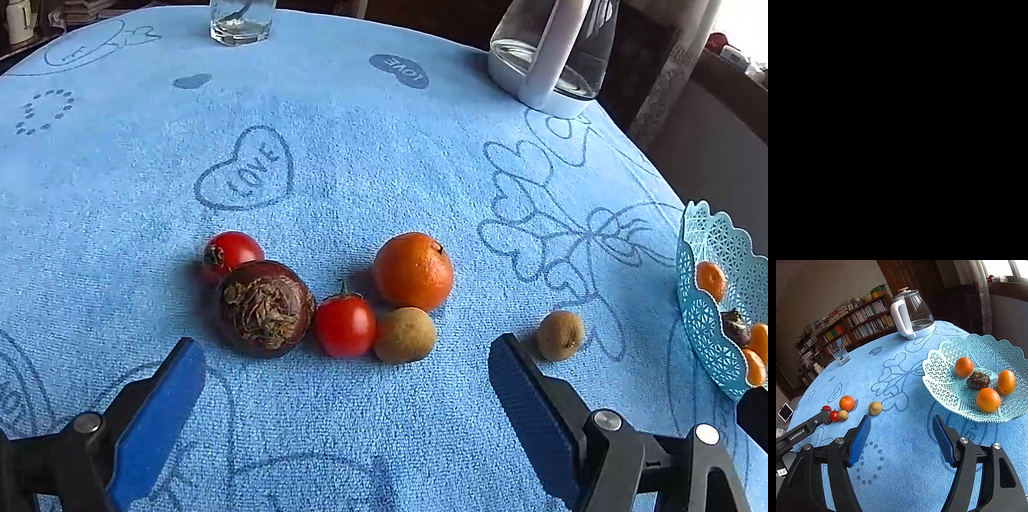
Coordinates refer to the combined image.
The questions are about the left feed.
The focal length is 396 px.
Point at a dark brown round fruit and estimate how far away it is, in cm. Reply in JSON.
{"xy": [266, 317], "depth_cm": 14.7}
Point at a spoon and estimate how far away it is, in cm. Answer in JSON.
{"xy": [243, 7], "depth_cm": 35.2}
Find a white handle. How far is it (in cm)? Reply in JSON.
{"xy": [556, 39], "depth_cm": 30.9}
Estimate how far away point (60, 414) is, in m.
0.12
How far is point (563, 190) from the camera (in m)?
0.29
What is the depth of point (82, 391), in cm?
12.6
